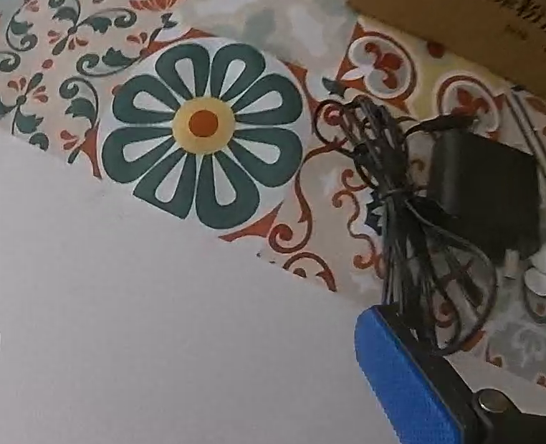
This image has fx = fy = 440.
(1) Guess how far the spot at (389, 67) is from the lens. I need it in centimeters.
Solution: 21.1
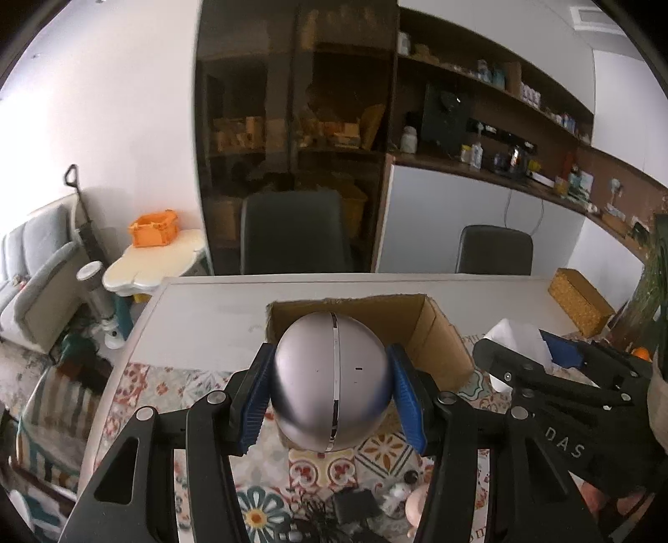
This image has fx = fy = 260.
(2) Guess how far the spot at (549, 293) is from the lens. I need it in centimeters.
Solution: 66.4
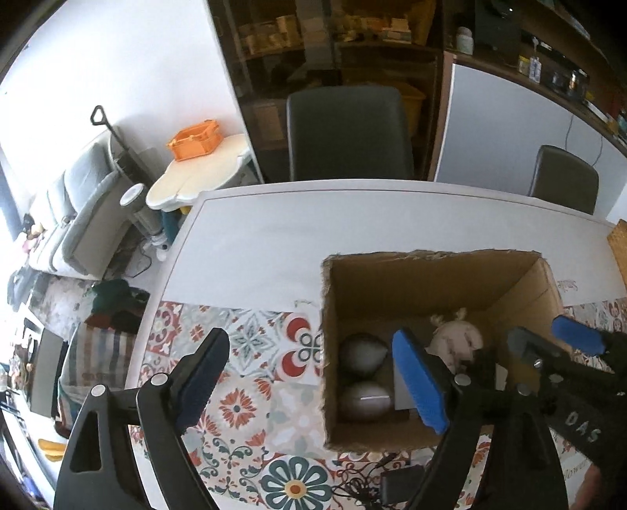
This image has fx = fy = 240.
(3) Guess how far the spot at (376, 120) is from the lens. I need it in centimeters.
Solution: 63.3
